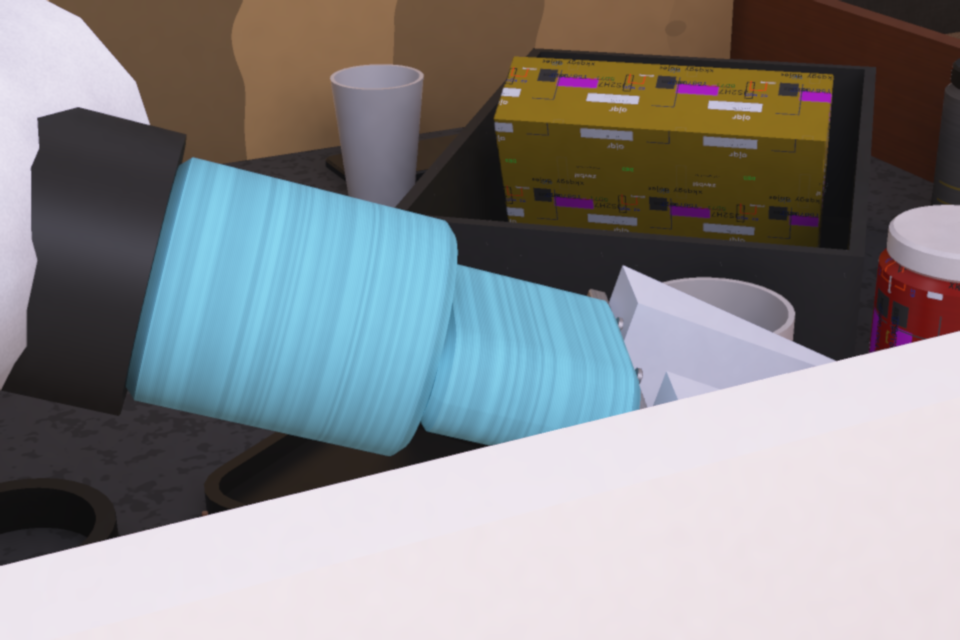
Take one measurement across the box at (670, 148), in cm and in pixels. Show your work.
Real size ~ 20.2 cm
Opposite edges: (496, 134), (826, 161)
Size in the image = sqrt((826 - 496)**2 + (161 - 134)**2) = 331 px
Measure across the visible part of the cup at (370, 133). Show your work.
Real size ~ 6.2 cm
Opposite edges: (338, 131), (418, 138)
Size in the image = sqrt((418 - 338)**2 + (138 - 131)**2) = 80 px
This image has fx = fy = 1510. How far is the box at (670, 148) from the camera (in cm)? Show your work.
Distance from the camera = focal length * real size / size in the image = 1510 * 20.2 / 331 = 92.2 cm
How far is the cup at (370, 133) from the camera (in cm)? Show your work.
Distance from the camera = focal length * real size / size in the image = 1510 * 6.2 / 80 = 117.0 cm
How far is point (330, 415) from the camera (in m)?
0.409
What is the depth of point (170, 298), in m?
0.390
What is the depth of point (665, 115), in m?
0.917
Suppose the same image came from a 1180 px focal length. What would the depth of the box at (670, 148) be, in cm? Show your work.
Distance from the camera = focal length * real size / size in the image = 1180 * 20.2 / 331 = 72.0 cm
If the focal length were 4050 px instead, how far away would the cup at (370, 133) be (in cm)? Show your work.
Distance from the camera = focal length * real size / size in the image = 4050 * 6.2 / 80 = 313.9 cm
